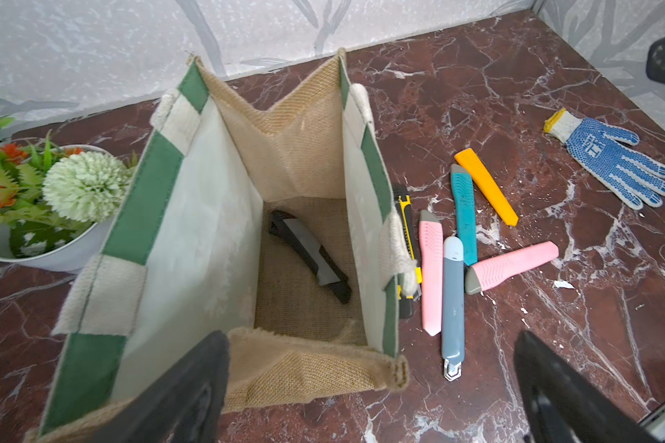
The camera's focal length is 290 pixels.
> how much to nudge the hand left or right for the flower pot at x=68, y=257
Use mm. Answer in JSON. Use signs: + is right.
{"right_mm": -309}
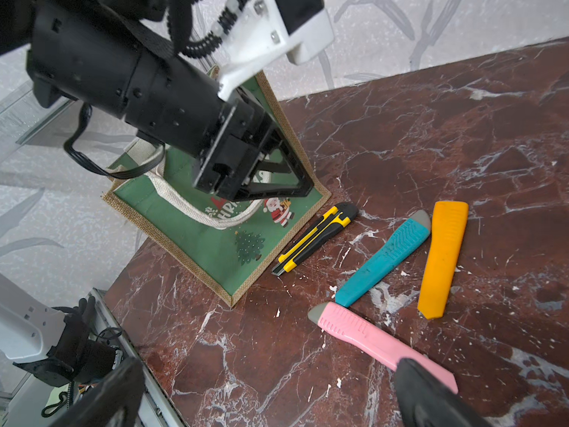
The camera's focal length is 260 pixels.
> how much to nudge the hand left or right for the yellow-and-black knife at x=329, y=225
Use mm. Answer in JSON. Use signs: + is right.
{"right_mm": 94}
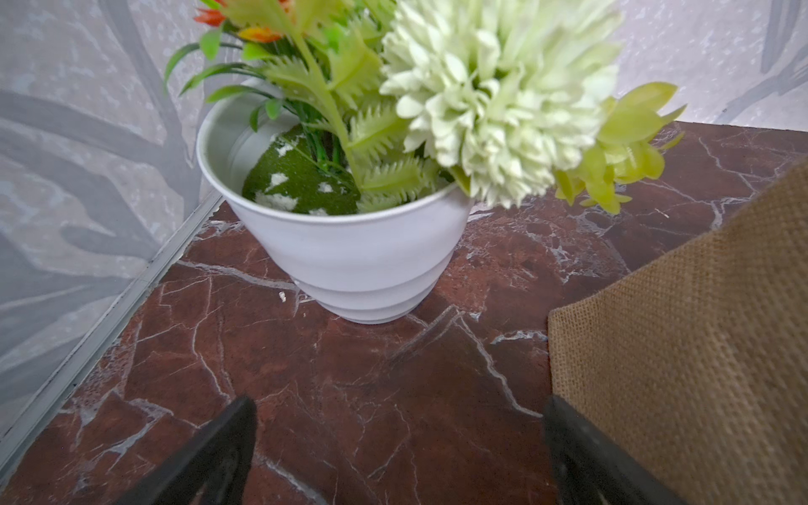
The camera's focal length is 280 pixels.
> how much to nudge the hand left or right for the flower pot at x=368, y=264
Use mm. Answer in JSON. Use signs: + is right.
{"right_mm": -13}
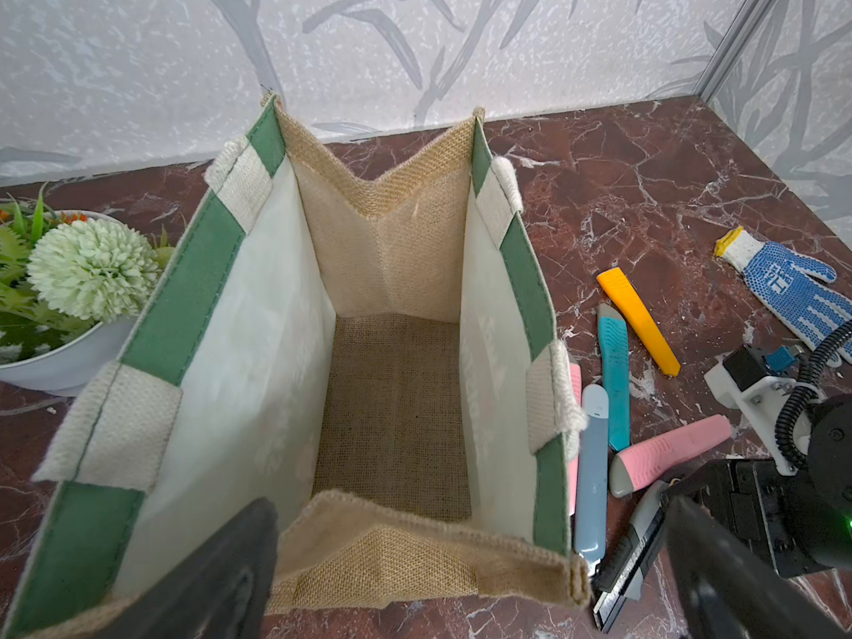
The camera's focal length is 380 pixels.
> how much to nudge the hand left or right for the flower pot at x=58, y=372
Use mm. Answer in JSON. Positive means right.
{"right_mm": -291}
